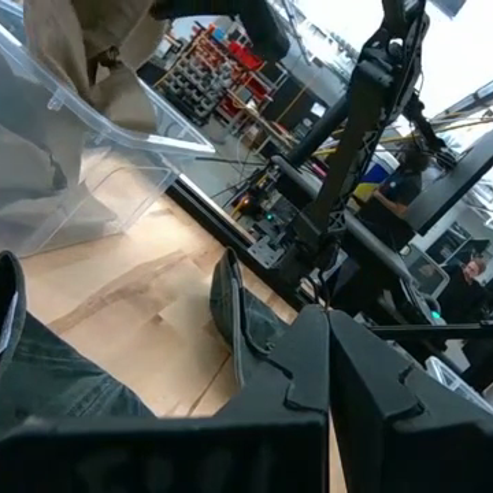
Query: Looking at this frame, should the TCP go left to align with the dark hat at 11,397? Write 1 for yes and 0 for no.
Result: 1
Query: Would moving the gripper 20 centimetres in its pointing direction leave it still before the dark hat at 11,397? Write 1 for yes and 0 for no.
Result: 0
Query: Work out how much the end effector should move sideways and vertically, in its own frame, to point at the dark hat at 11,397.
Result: 17.2 centimetres left; 11.2 centimetres down
